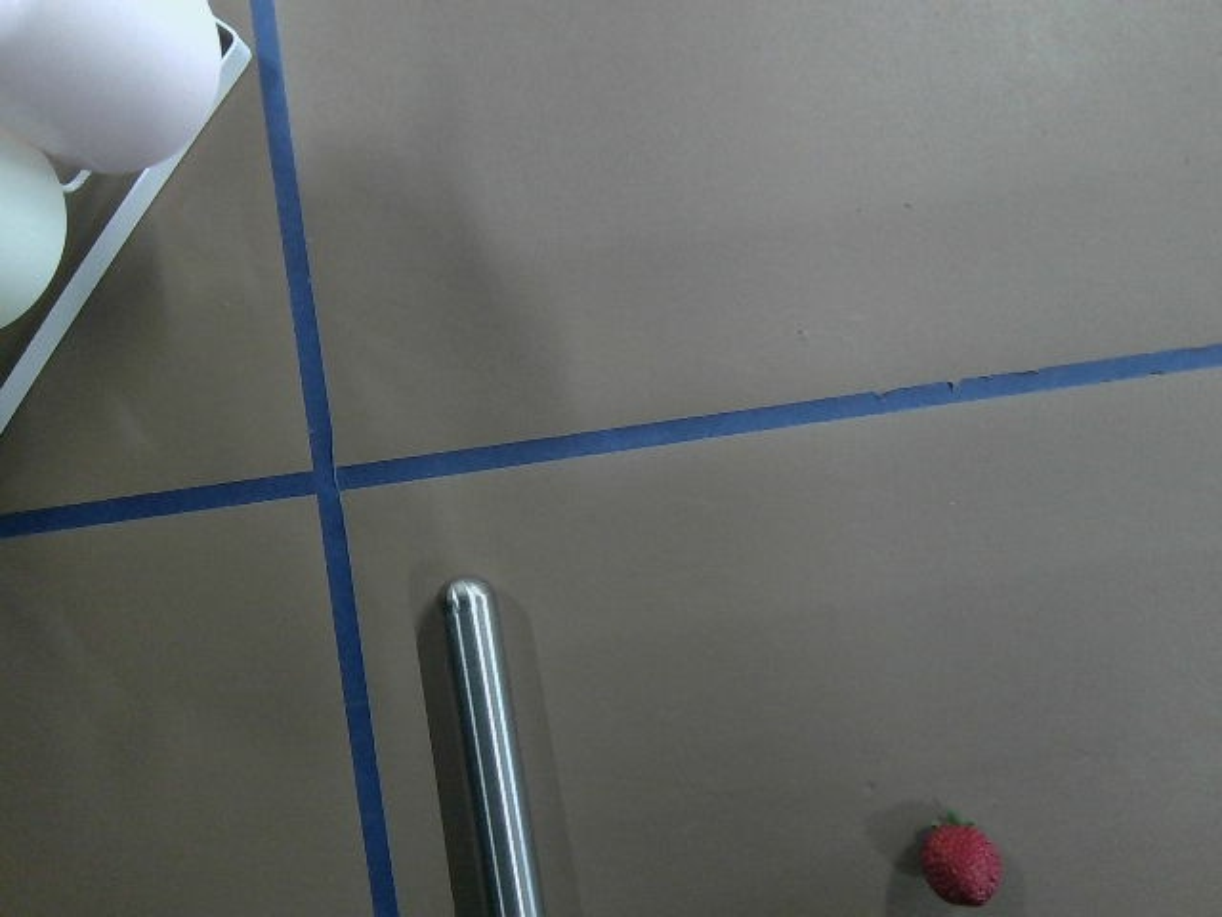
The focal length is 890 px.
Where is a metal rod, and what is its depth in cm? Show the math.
Position in the image: (478, 654)
Edges: (466, 753), (515, 745)
Span in pixels = sqrt((515 - 466)**2 + (753 - 745)**2) = 50 px
Real span ~ 1.9 cm
Depth = focal length * real span / span in pixels = 890 * 1.9 / 50 = 33.8 cm
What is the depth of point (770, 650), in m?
0.37
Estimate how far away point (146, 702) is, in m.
0.36
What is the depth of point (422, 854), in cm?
36.3
